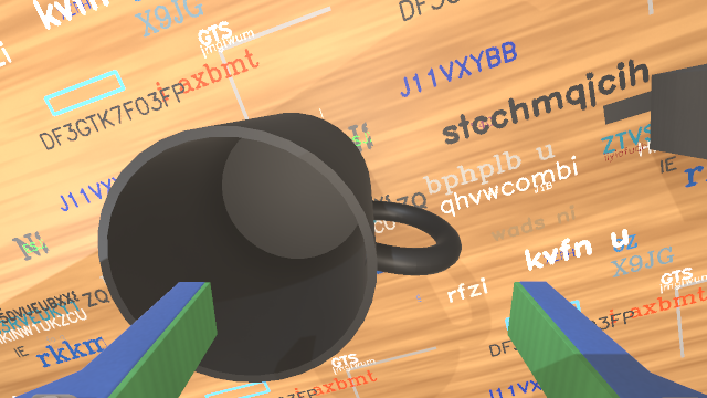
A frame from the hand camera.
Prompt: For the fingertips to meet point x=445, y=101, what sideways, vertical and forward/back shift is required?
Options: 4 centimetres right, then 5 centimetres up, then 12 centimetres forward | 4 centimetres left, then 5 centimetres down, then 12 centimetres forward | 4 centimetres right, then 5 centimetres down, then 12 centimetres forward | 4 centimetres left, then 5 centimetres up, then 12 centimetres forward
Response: 4 centimetres right, then 5 centimetres up, then 12 centimetres forward

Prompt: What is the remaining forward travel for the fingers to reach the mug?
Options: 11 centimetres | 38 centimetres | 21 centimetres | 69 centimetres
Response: 11 centimetres

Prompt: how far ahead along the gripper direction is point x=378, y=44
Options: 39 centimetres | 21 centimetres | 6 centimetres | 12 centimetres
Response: 12 centimetres

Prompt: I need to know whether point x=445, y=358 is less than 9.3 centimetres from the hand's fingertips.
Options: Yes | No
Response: No

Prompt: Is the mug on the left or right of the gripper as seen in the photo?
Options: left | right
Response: left

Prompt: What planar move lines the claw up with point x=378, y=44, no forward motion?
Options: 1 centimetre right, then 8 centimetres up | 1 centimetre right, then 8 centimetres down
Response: 1 centimetre right, then 8 centimetres up

